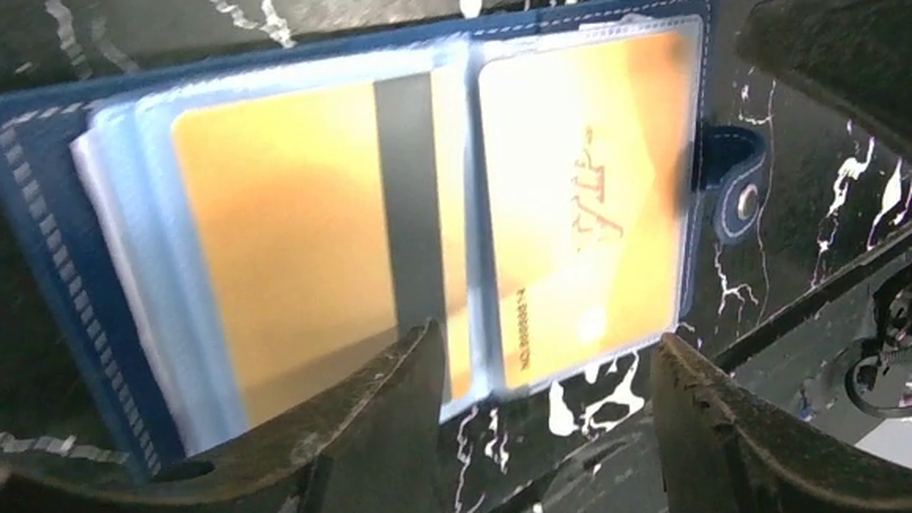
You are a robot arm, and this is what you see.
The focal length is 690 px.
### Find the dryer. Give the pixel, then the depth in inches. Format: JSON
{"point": null, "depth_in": null}

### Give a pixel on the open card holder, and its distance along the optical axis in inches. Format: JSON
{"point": [30, 191], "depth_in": 4.1}

